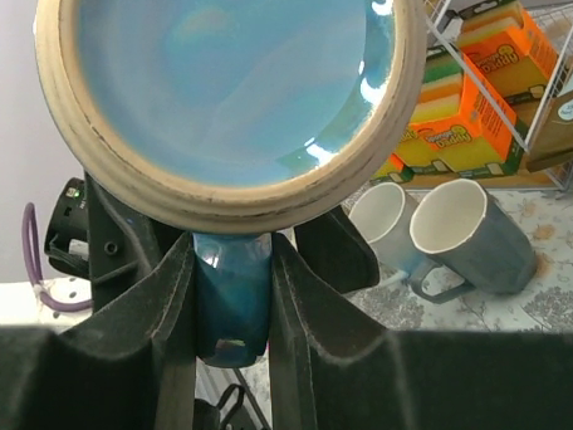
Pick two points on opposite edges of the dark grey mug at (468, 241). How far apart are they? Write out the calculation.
Physical span ≈ 11.1 cm
Edge pixels: (460, 179), (474, 288)
Span in pixels = √((474 - 460)² + (288 - 179)²) = 110 px
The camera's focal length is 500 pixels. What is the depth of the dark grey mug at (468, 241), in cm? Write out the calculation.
Distance = focal length · physical span / span in pixels = 500 · 11.1 / 110 = 50.5 cm
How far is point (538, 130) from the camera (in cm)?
49.5
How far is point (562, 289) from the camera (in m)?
0.46
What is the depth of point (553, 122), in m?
0.48
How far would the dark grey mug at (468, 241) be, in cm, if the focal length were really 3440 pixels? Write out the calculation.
Distance = focal length · physical span / span in pixels = 3440 · 11.1 / 110 = 347.1 cm
